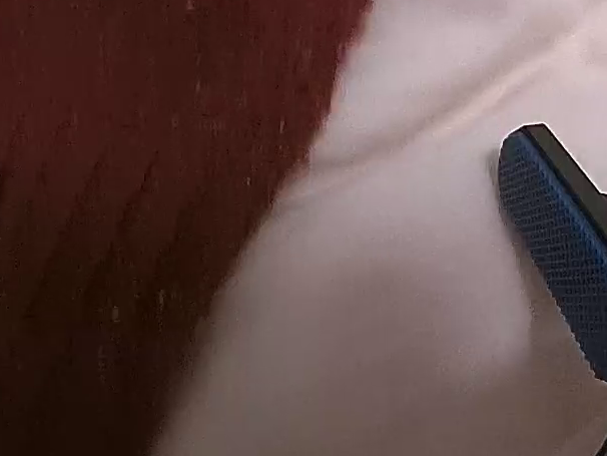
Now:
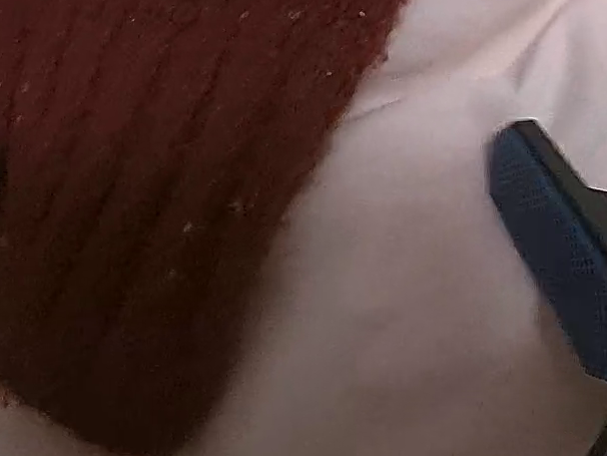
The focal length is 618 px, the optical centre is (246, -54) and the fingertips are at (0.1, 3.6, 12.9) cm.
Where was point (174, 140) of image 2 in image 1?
[109, 232]
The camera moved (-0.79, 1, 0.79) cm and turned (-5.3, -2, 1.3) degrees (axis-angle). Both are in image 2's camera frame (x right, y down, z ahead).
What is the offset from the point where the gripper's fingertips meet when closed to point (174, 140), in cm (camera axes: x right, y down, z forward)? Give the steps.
Same point in image 1: (109, 232)
Lens distortion: too large to triangulate
Depth ≈ 10.4 cm
Right of the camera ≈ -1.3 cm
Down from the camera ≈ 3.4 cm
From the fingertips = (right, down, depth) - fingertips = (-1.3, 3.4, 10.4) - (0.1, 3.6, 12.9) = (-1.4, -0.2, -2.5) cm
Between the fingers? yes
